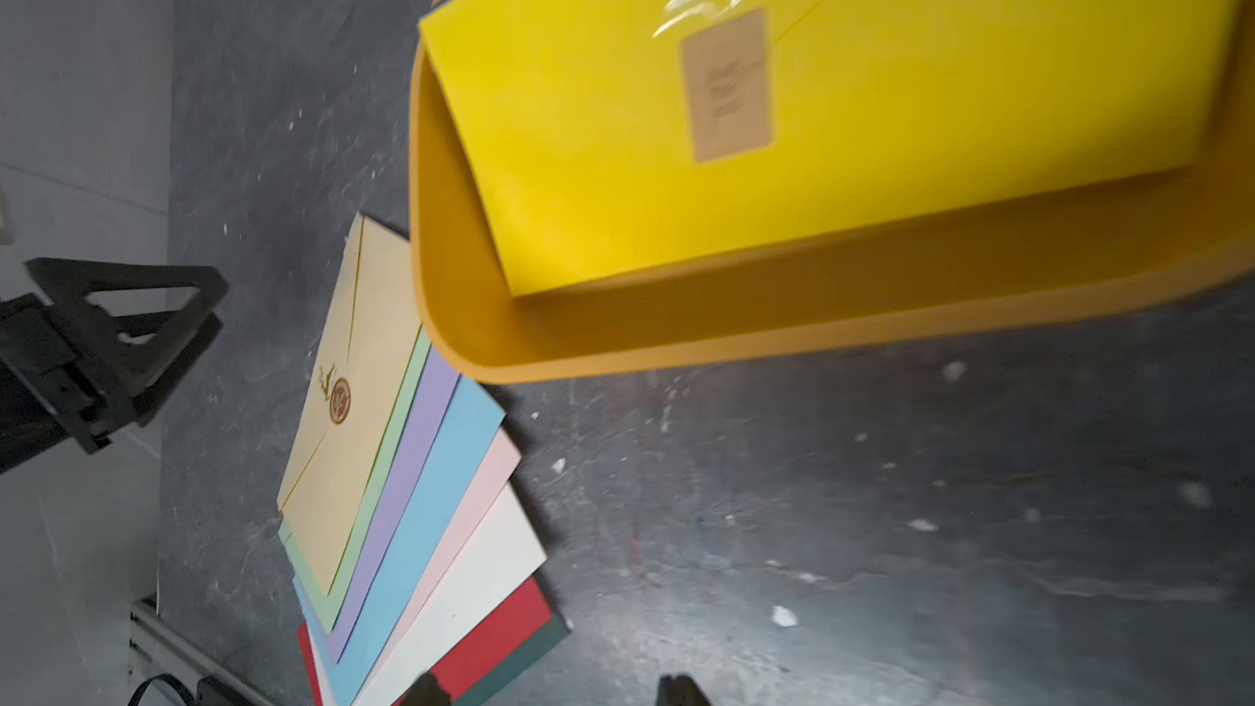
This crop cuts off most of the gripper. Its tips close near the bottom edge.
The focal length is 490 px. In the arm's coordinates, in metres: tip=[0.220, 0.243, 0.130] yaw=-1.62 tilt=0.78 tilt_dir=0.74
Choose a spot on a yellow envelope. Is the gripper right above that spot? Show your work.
Yellow envelope: pixel (374, 319)
Going straight down, the gripper lands at: (736, 570)
Error right in the image ~ -0.228 m
Error up in the image ~ 0.121 m
Image right, in the arm's axes = (cos(yaw), sin(yaw)) = (cos(-1.62), sin(-1.62)) = (-0.049, -0.999)
Image up, in the arm's axes = (-sin(yaw), cos(yaw)) = (0.999, -0.049)
Move = error right * image right + error up * image up = -0.228 * (-0.049, -0.999) + 0.121 * (0.999, -0.049) = (0.132, 0.222) m
New position = tip + move = (0.220, 0.243) + (0.132, 0.222) = (0.352, 0.465) m
Length of the move = sqrt(0.132**2 + 0.222**2) = 0.258 m
Lined up (within 0.02 m)? 0.258 >= 0.02, so no
